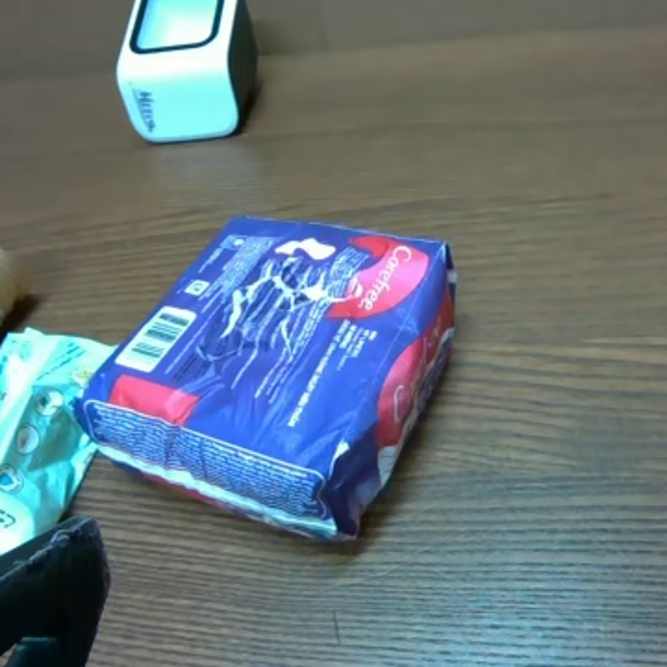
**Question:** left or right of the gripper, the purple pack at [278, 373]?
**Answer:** left

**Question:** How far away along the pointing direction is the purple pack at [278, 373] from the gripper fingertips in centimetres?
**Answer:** 12.3

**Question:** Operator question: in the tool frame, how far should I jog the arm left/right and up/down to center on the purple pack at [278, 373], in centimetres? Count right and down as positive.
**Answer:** (-4.3, 3.5)

